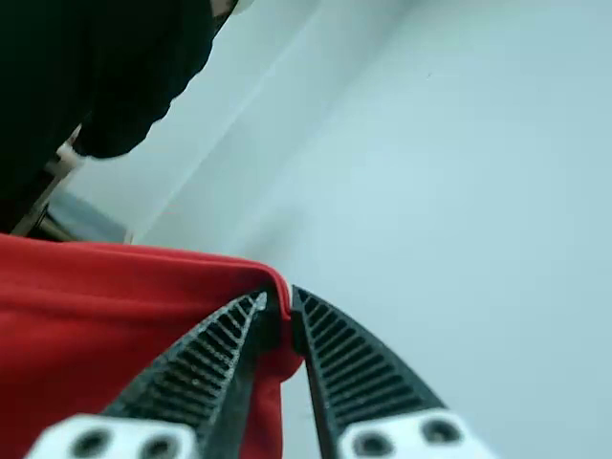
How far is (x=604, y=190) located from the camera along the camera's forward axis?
48.2cm

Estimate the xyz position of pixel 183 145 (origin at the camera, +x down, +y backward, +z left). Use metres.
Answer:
(-0.231, -1.284, 0.347)

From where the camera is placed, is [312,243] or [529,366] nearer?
[529,366]

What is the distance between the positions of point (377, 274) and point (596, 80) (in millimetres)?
392

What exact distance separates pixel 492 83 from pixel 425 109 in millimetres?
123

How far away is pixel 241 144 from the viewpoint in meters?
1.270

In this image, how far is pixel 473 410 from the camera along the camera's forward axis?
446mm

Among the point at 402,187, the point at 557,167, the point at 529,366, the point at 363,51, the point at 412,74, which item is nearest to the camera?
the point at 529,366

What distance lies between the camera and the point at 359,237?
0.730 m

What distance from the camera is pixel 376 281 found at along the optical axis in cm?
64.8

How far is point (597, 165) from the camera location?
0.506 meters

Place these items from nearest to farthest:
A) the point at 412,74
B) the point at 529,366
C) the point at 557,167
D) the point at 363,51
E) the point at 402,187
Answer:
the point at 529,366
the point at 557,167
the point at 402,187
the point at 412,74
the point at 363,51

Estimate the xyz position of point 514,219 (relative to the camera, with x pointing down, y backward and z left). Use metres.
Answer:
(-0.006, -0.544, -0.267)

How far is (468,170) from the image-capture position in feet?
2.121

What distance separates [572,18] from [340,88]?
51.3 centimetres

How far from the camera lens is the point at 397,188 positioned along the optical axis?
2.399ft

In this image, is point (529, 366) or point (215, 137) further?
point (215, 137)

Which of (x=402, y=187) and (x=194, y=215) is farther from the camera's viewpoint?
(x=194, y=215)

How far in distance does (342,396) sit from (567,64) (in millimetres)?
710

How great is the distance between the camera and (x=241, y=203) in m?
1.092

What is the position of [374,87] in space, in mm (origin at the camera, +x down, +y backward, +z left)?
(-304, -967, -164)

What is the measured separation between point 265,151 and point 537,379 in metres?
0.870

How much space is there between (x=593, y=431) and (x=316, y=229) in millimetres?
535
